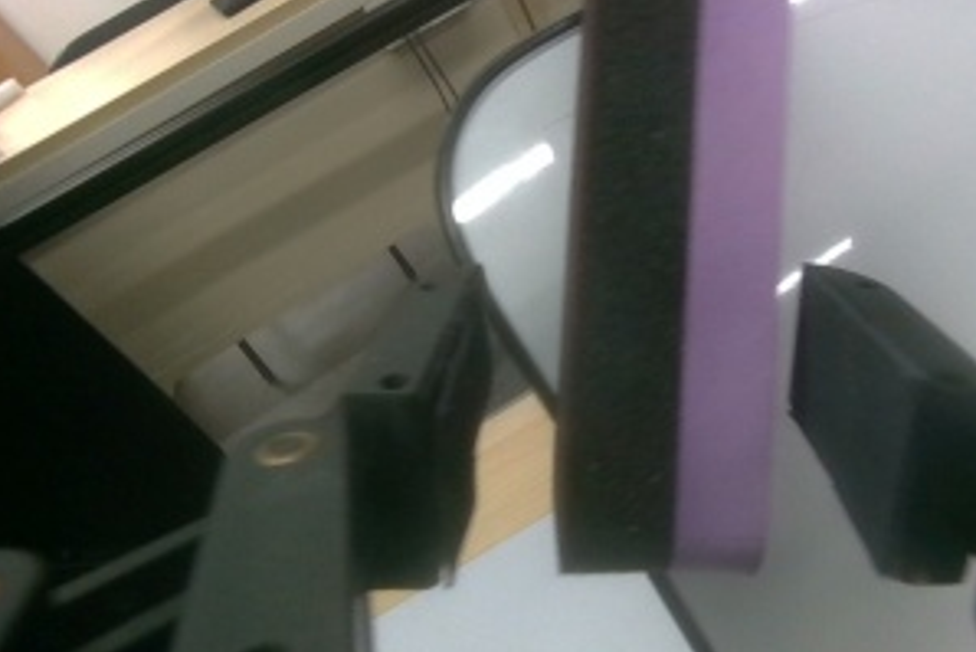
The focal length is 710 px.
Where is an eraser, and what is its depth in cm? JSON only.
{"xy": [676, 211], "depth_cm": 10.6}
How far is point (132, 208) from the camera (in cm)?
124.5
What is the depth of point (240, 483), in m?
0.064
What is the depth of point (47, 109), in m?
1.272
